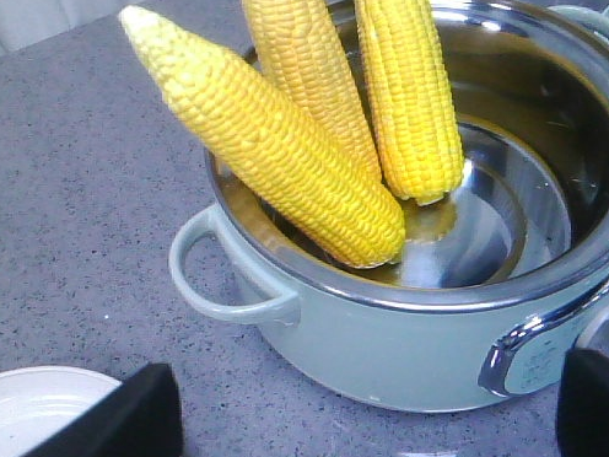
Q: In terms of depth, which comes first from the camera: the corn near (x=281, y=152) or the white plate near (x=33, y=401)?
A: corn
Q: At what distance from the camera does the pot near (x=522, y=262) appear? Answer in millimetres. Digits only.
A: 396
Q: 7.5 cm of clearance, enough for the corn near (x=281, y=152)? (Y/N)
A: Y
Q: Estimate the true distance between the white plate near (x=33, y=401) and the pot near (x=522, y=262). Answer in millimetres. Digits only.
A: 311
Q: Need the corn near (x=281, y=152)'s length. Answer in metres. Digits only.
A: 0.180
